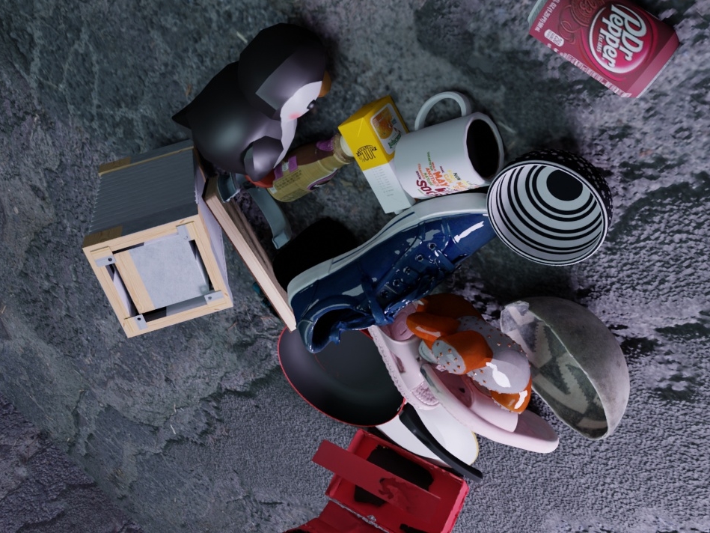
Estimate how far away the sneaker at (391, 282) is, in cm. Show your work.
Opposite edges: (297, 327), (487, 213)
Actual size across the line of sight: about 25.5 cm
Size in the image = sqrt((487 - 297)^2 + (327 - 213)^2) = 222 px
Focal length: about 690 px
Distance = focal length * actual size / size in the image = 690 * 25.5 / 222 = 79.3 cm
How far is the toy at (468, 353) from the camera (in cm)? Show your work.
Opposite edges: (409, 314), (530, 399)
Actual size across the line of sight: about 17.7 cm
Size in the image = sqrt((530 - 409)^2 + (399 - 314)^2) = 148 px
Distance = focal length * actual size / size in the image = 690 * 17.7 / 148 = 82.5 cm
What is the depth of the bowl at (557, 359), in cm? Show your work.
Opposite edges: (529, 297), (604, 438)
Actual size across the line of sight: about 18.0 cm
Size in the image = sqrt((604 - 529)^2 + (438 - 297)^2) = 160 px
Distance = focal length * actual size / size in the image = 690 * 18.0 / 160 = 77.6 cm
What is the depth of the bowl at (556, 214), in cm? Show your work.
Opposite edges: (486, 207), (611, 207)
Actual size across the line of sight: about 12.6 cm
Size in the image = 611 - 486 = 125 px
Distance = focal length * actual size / size in the image = 690 * 12.6 / 125 = 69.6 cm
